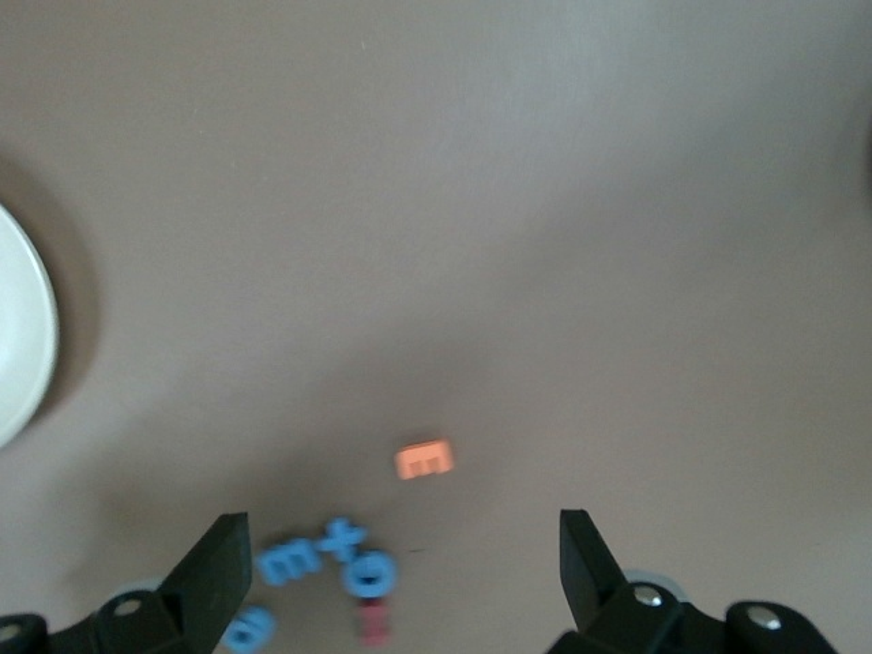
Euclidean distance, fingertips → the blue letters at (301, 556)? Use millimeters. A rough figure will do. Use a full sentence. Measured at the fingertips, my distance to the blue letters at (301, 556) is 237 mm.
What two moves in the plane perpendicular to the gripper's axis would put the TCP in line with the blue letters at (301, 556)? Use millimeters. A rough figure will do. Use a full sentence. Move the gripper 83 mm to the left and 120 mm down.
